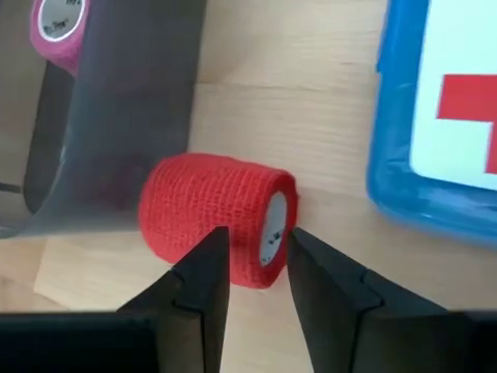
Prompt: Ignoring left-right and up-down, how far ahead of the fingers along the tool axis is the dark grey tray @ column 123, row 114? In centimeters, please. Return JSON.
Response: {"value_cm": 4.7}

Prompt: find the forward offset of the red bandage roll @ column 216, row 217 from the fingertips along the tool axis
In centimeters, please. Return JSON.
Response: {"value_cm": 1.0}

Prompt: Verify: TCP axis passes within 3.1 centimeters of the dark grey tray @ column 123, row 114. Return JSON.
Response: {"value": false}

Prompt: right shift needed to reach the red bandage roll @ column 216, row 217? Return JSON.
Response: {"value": false}

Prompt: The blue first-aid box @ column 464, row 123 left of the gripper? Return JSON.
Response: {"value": false}

